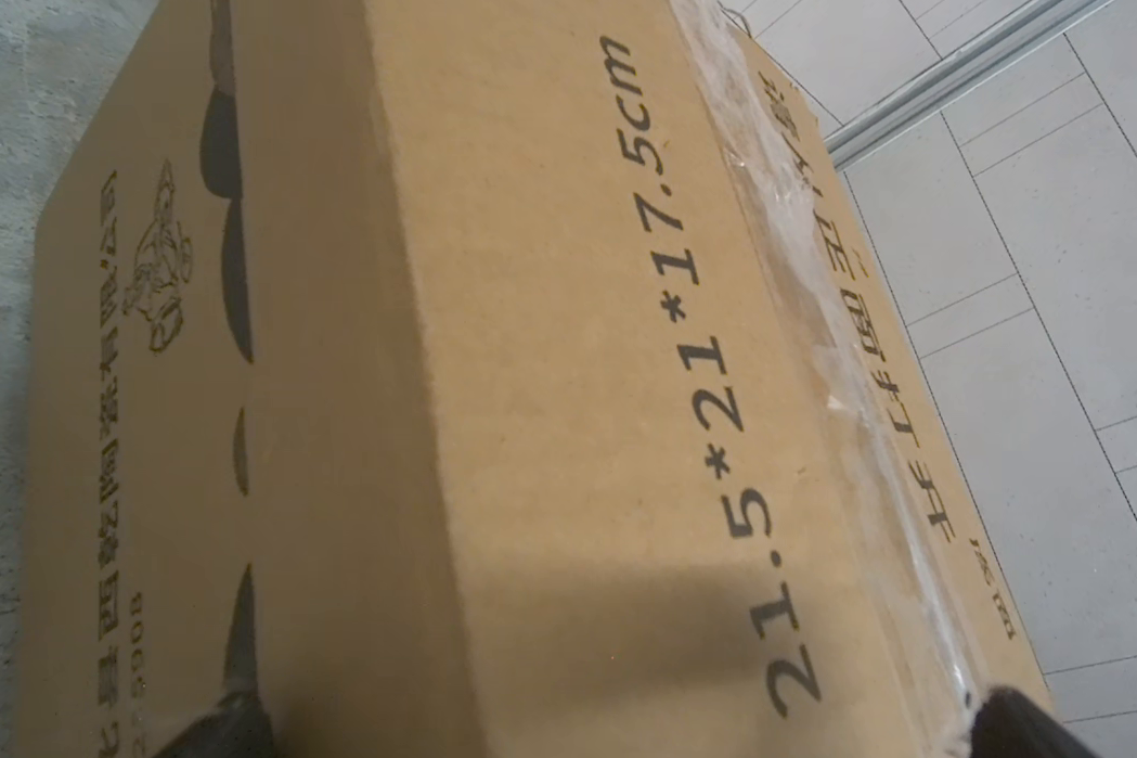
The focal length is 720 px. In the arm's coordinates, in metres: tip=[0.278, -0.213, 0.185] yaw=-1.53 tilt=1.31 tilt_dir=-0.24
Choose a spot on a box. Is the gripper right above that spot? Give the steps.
Box: pixel (427, 347)
Going straight down, the gripper lands at: (614, 733)
Offset right in the image ~ -0.044 m
Offset up in the image ~ 0.028 m
Image right, in the arm's axes = (cos(yaw), sin(yaw)) = (cos(-1.53), sin(-1.53)) = (0.041, -0.999)
Image up, in the arm's axes = (-sin(yaw), cos(yaw)) = (0.999, 0.041)
Move = offset right * image right + offset up * image up = -0.044 * (0.041, -0.999) + 0.028 * (0.999, 0.041) = (0.026, 0.045) m
Target = tip + move = (0.278, -0.213) + (0.026, 0.045) = (0.304, -0.168) m
Length of the move = sqrt(0.026**2 + 0.045**2) = 0.052 m
Lined up (within 0.02 m)? 0.052 >= 0.02, so no
